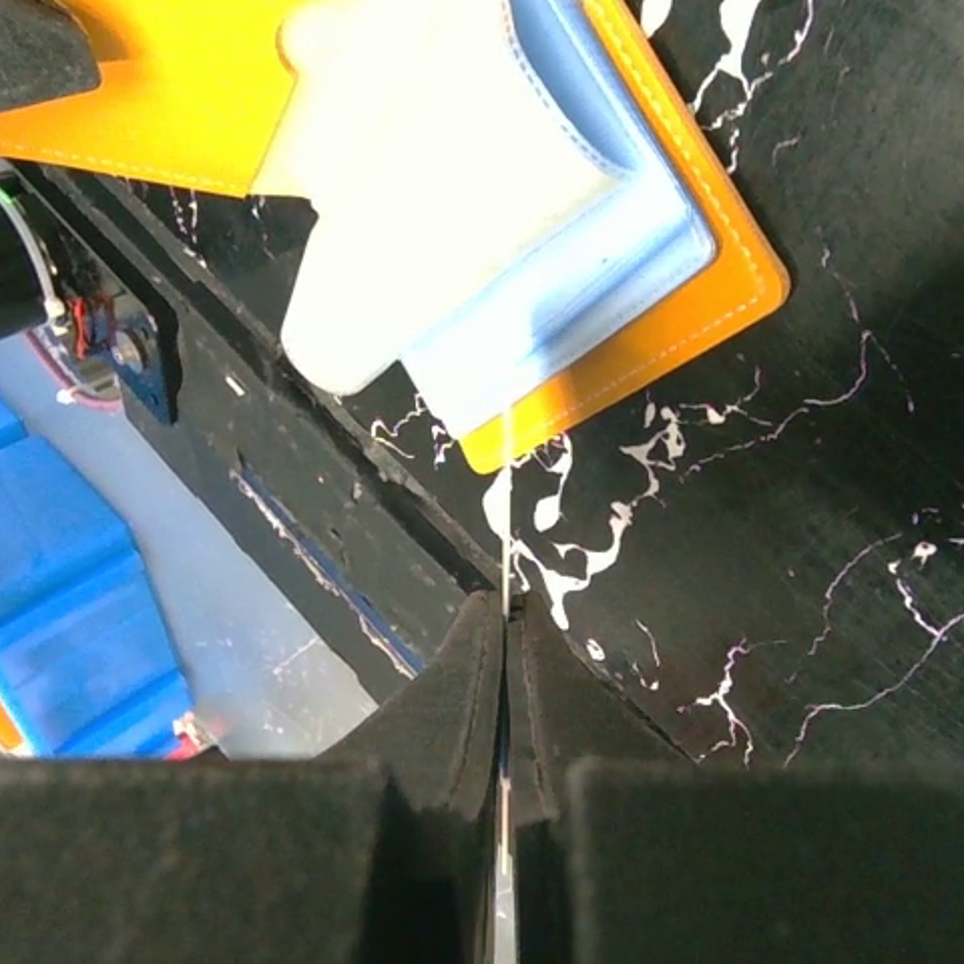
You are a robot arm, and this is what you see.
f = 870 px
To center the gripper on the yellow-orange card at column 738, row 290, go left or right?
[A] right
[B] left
A
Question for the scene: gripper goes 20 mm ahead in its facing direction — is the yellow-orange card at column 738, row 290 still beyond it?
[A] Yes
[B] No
A
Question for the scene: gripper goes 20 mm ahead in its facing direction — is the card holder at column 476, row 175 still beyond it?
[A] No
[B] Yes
B
